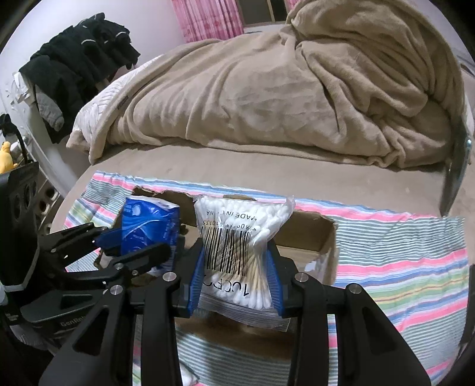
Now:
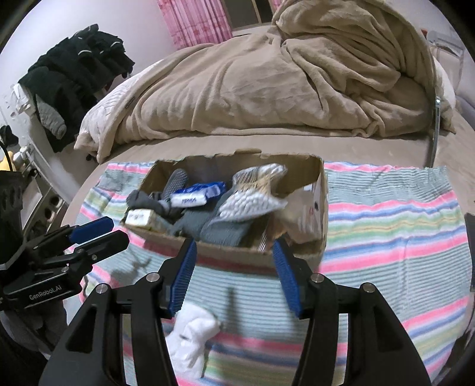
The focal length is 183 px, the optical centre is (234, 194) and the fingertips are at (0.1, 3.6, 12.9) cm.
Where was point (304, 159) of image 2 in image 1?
[312, 219]
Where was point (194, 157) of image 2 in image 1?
[174, 193]
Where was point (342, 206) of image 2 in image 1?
[348, 269]
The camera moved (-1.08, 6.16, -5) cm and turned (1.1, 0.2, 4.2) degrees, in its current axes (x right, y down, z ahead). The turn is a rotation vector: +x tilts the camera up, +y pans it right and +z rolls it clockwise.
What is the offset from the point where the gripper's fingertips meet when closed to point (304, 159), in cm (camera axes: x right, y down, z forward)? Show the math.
Same point in image 1: (312, 219)
Lens distortion: small
Corrected for the turn = (312, 219) rotated by (-1.1, -0.2, -4.2) degrees = (313, 217)
Parallax in y = 217 - 159 = 58 px
Pixels from centre = 217 - 194 = 23 px
Depth = (focal length * move down - pixels from centre * move ahead) / parallax = (183 * 6.16 - 23 * (-5)) / 58 = (1127.28 - (-115)) / 58 = 1242.28 / 58 = 21.4 cm
Right of the camera: about 8.7 cm
Down from the camera: about -4.4 cm
Offset = (right, down, depth) - fingertips = (8.7, -4.4, 21.4) - (0.1, 3.6, 12.9) = (8.6, -8.0, 8.5) cm
Would closing now pinch that exact spot? no
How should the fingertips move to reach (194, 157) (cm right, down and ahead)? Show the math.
Same point in image 1: (174, 193)
Lens distortion: small
Corrected for the turn = (174, 193) rotated by (-1.1, -0.2, -4.2) degrees = (173, 201)
Parallax in y = 201 - 157 = 44 px
Pixels from centre = 201 - 194 = 7 px
Depth = (focal length * move down - pixels from centre * move ahead) / parallax = (183 * 6.16 - 7 * (-5)) / 44 = (1127.28 - (-35)) / 44 = 1162.28 / 44 = 26.4 cm
Right of the camera: about -6.1 cm
Down from the camera: about -5.5 cm
Offset = (right, down, depth) - fingertips = (-6.1, -5.5, 26.4) - (0.1, 3.6, 12.9) = (-6.2, -9.1, 13.5) cm
Would closing now pinch that exact spot? no
